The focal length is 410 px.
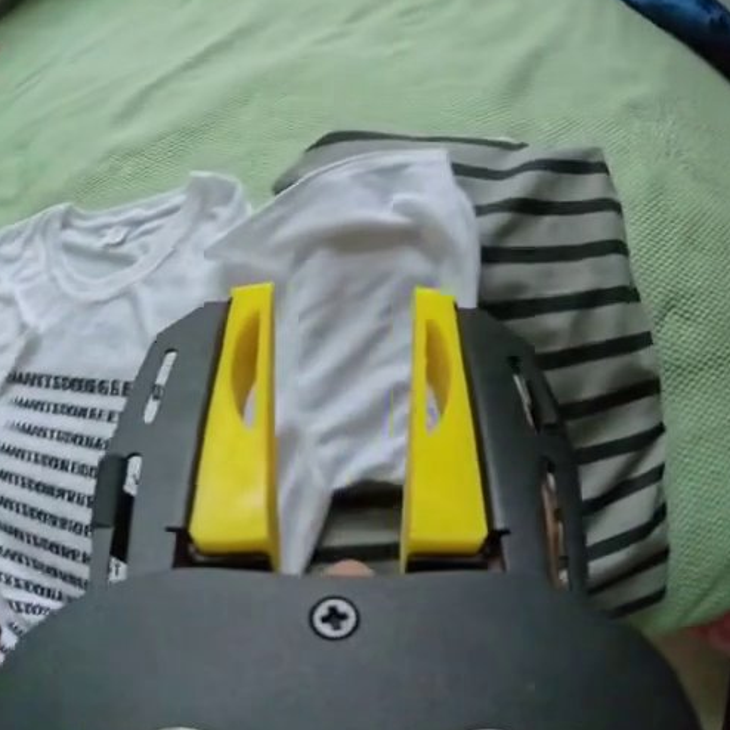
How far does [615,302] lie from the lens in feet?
0.854

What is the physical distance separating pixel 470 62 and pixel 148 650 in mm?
625

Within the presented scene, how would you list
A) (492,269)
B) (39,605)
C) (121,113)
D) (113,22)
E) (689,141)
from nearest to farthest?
(492,269) < (39,605) < (689,141) < (121,113) < (113,22)

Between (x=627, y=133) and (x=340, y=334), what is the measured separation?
0.450 m

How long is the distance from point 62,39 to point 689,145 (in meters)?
1.224

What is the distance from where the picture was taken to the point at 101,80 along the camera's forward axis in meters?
0.497

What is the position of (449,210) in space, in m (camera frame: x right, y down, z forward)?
(0.055, -0.097, 0.247)

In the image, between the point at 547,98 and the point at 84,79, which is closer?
the point at 547,98

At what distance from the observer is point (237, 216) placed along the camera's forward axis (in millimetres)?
364

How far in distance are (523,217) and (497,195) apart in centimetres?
2.4

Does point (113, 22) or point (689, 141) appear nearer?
point (689, 141)

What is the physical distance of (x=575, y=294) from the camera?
10.16 inches

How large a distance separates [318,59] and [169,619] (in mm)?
616

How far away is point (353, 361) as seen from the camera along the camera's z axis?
25.3 cm

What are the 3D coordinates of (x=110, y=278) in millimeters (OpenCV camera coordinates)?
(-262, -82, 369)

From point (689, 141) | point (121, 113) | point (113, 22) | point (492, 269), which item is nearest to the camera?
point (492, 269)

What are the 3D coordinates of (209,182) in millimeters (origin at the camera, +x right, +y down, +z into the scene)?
(-160, -183, 376)

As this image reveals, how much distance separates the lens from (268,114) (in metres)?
0.428

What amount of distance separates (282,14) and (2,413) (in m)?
0.728

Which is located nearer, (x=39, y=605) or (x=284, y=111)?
(x=39, y=605)

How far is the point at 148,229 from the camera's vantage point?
1.244 ft

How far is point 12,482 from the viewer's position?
31.2cm

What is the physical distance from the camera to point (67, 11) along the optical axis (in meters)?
0.652
